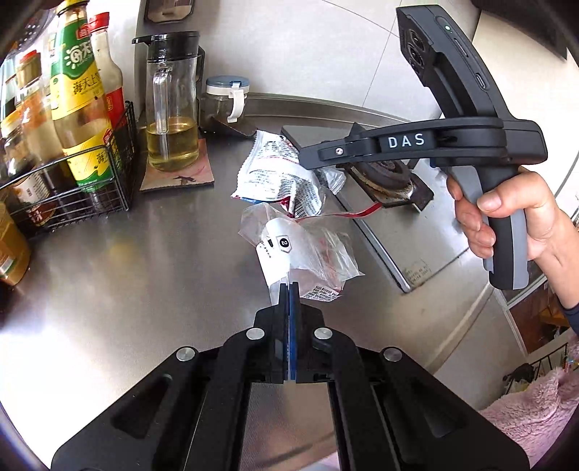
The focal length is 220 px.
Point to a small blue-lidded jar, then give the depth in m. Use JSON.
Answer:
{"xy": [224, 100], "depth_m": 0.331}

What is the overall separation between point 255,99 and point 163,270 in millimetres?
426

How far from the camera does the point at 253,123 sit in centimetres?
43.4

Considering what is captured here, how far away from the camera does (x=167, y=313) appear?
0.540 feet

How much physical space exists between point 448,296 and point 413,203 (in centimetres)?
17.7

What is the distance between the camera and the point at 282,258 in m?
0.12

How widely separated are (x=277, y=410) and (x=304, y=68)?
61.8 cm

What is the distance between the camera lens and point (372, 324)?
202 mm

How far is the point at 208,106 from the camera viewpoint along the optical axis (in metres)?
0.34

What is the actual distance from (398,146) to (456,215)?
7.4 centimetres

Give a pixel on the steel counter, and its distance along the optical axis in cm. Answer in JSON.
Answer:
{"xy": [127, 272], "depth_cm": 17.6}

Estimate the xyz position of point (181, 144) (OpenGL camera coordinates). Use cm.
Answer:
(-14.7, 12.1, -26.0)

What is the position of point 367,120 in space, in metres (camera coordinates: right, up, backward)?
(0.246, 0.357, -0.610)

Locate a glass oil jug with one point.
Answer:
(172, 109)

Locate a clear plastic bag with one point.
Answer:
(308, 250)

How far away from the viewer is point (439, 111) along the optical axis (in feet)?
2.38

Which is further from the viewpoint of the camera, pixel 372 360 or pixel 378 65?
pixel 378 65

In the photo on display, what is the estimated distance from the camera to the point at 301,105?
0.50 m

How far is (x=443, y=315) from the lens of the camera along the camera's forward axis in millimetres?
224

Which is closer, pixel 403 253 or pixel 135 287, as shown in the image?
pixel 135 287

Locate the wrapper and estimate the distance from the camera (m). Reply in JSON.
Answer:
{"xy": [279, 178], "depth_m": 0.173}

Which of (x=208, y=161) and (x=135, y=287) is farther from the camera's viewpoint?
(x=208, y=161)
